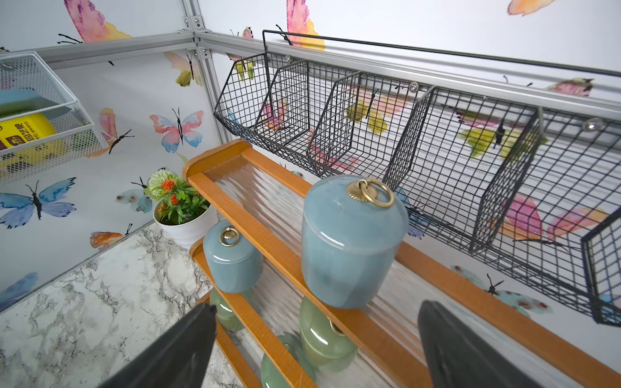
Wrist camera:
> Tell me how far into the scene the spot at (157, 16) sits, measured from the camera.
Looks like 0.503 meters.
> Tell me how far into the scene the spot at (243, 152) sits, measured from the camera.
Looks like 0.343 meters.
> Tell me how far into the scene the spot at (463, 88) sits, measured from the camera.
Looks like 0.273 meters.
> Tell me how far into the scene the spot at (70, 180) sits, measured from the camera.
Looks like 0.507 meters.
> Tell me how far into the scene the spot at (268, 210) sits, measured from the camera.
Looks like 0.266 meters.
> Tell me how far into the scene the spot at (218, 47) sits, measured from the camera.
Looks like 0.530 meters.
